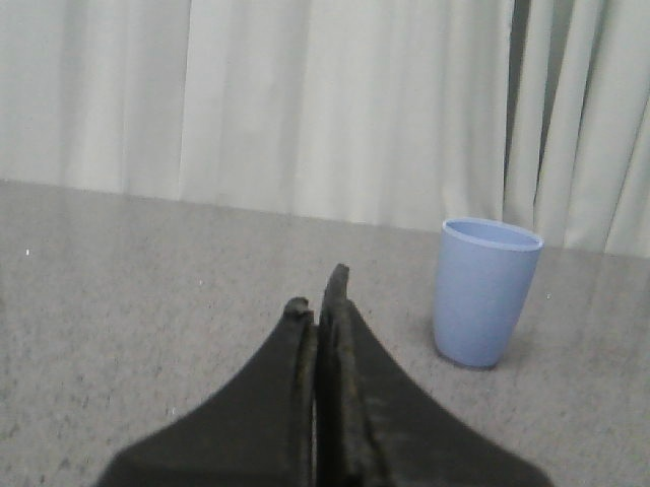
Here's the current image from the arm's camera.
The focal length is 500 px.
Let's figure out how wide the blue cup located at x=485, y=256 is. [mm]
The blue cup located at x=485, y=256: about 68 millimeters.
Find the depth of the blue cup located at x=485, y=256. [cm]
It's 37.1 centimeters away.
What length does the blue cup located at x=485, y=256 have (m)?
It's about 0.126 meters long.
